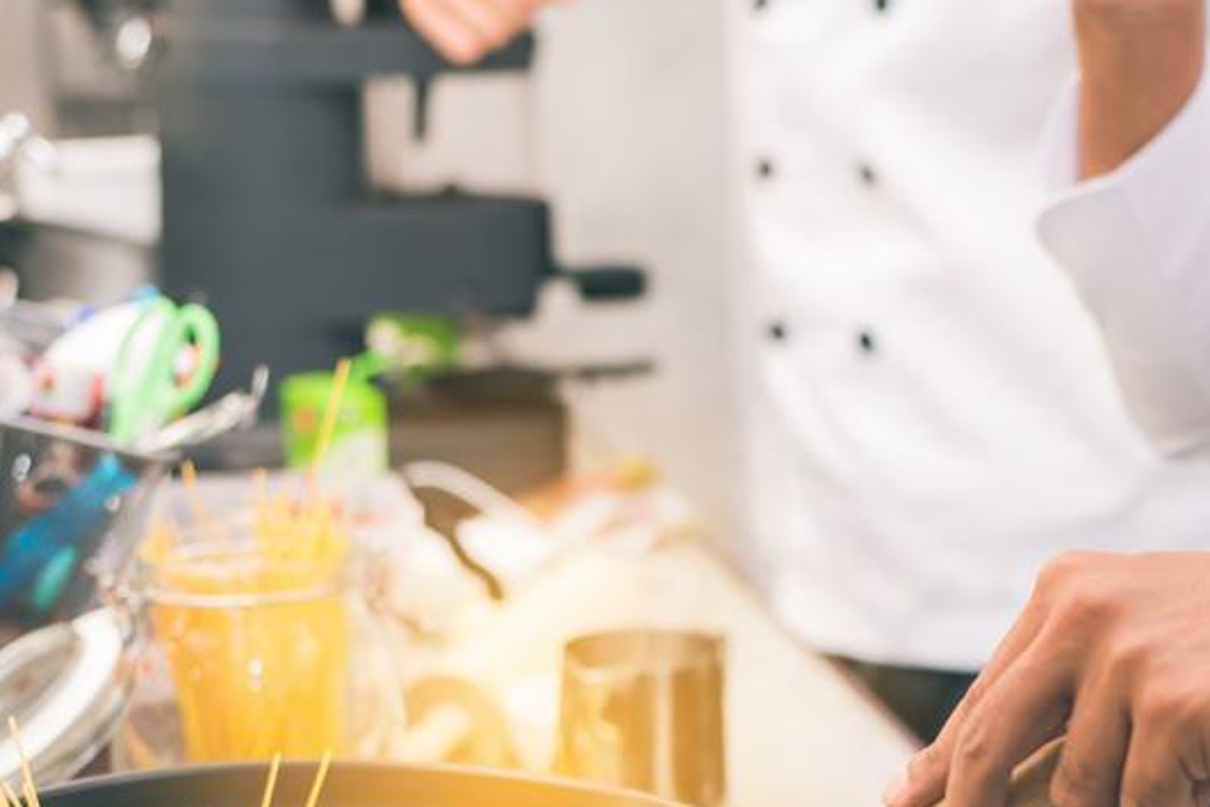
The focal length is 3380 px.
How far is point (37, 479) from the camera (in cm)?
130.3
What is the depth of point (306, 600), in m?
1.305
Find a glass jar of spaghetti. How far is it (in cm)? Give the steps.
Position in the image: (267, 637)
Endpoints: (192, 530), (349, 755)
Span in the image = √((349 − 192)² + (755 − 530)²) = 274 px
Real span ≈ 10.7 cm
Distance = focal length × real span / span in the image = 3380 × 10.7 / 274 = 132.0 cm
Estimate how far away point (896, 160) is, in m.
1.889
